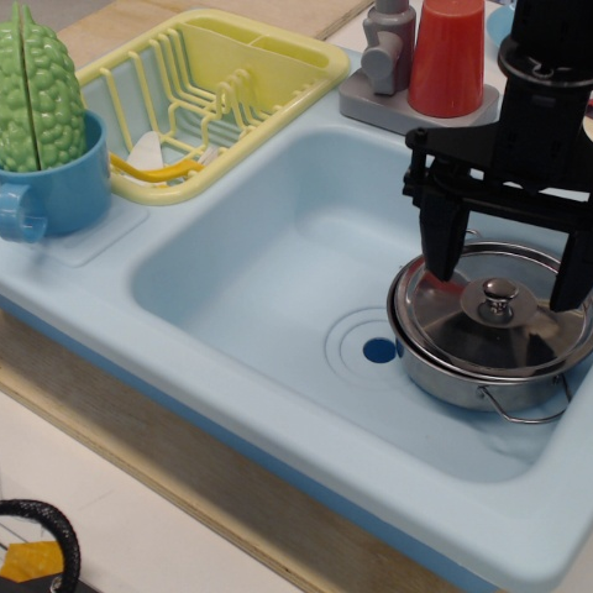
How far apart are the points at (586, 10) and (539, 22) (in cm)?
1.8
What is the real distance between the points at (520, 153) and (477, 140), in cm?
2.7
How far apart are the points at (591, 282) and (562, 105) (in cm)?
7.9
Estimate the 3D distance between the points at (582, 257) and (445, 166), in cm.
6.6
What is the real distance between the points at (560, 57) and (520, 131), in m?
0.033
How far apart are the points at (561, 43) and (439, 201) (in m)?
0.081
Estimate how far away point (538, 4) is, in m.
0.246
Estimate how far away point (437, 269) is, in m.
0.334
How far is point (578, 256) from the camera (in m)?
0.300
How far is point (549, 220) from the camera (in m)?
0.305
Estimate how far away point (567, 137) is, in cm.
27.0
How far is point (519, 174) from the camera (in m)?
0.287
